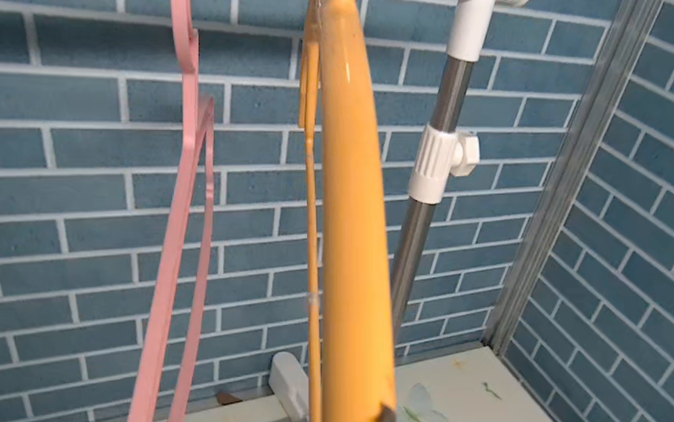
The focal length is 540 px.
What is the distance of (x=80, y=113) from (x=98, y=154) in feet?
0.12

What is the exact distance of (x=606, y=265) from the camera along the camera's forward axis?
0.72 m

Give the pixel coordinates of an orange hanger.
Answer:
(355, 277)

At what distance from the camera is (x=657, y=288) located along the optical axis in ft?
2.15

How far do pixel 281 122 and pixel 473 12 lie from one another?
25.4 centimetres

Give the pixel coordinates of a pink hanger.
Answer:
[174,245]

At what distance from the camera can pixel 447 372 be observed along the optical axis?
0.79m

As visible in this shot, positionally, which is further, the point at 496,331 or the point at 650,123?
the point at 496,331

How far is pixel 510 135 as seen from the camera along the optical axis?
2.273 ft

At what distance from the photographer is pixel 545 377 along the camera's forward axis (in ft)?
2.71

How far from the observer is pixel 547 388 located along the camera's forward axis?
32.40 inches

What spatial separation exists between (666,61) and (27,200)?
679 millimetres

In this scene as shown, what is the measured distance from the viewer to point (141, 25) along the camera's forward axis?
18.30 inches

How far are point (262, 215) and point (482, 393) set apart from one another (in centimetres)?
42.3

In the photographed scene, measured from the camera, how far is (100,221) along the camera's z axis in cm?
52.5

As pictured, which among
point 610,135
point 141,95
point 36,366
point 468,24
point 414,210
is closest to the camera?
point 468,24

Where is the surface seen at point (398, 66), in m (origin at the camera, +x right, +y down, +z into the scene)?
(0.064, -0.131, 0.581)

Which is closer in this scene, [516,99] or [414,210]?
[414,210]

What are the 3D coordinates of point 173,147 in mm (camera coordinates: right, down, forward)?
(-148, -48, 521)
